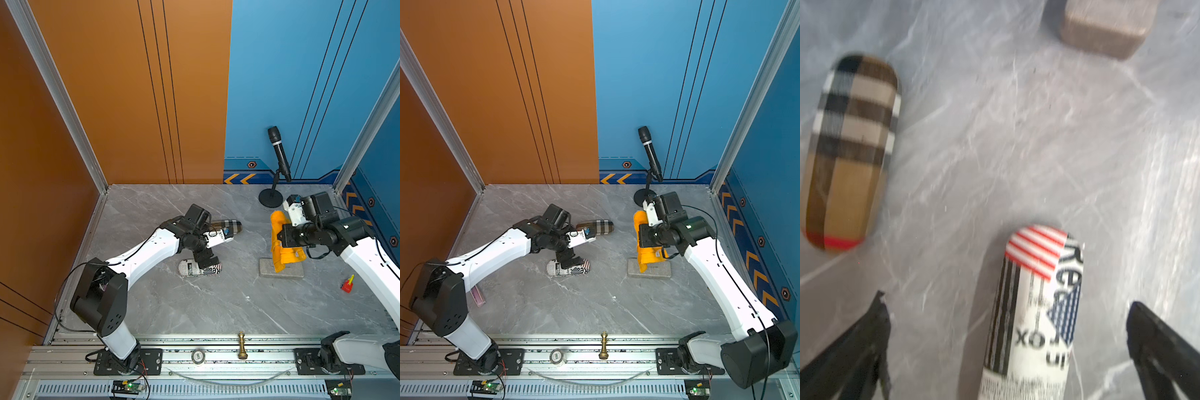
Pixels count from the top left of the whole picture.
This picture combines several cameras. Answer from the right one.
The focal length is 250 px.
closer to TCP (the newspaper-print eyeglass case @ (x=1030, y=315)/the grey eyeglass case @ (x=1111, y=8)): The newspaper-print eyeglass case
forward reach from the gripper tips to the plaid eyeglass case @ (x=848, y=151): 123 millimeters
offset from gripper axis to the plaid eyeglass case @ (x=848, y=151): 130 millimeters left and 16 millimeters up
